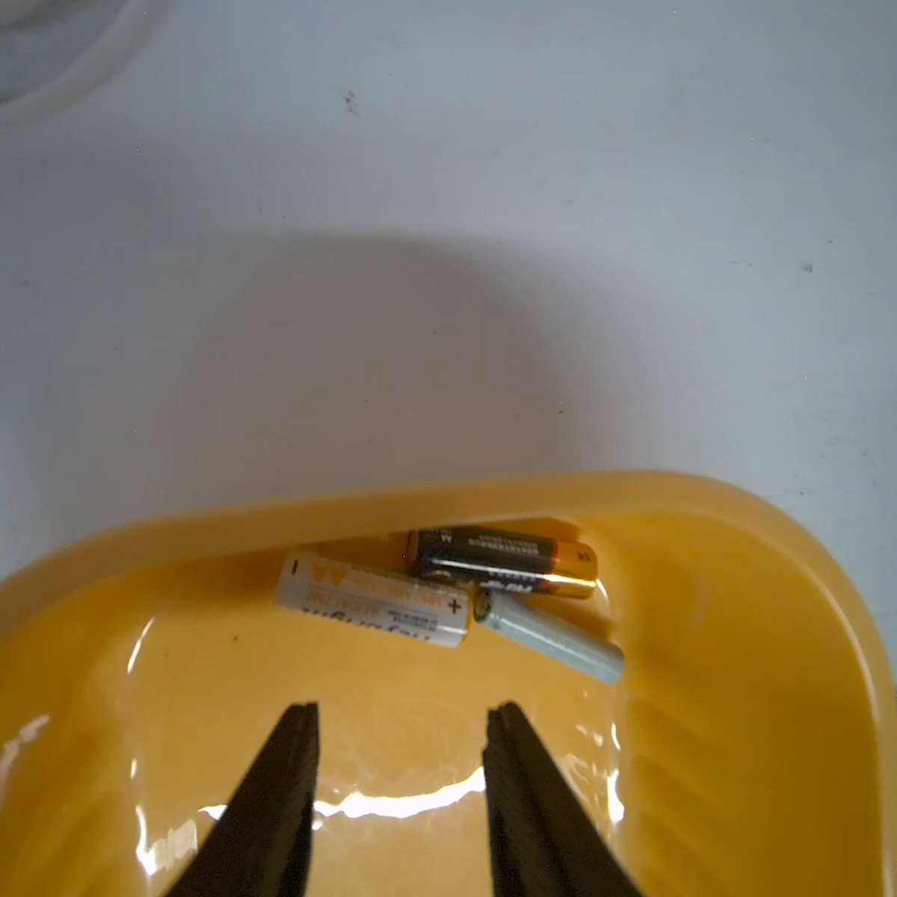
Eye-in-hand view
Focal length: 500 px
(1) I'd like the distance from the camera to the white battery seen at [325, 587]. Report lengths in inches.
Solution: It's 4.8 inches away.
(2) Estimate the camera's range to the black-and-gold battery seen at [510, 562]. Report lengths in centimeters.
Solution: About 13.0 centimeters.
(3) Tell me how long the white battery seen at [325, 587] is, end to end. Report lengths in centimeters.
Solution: I'd guess 4.8 centimeters.
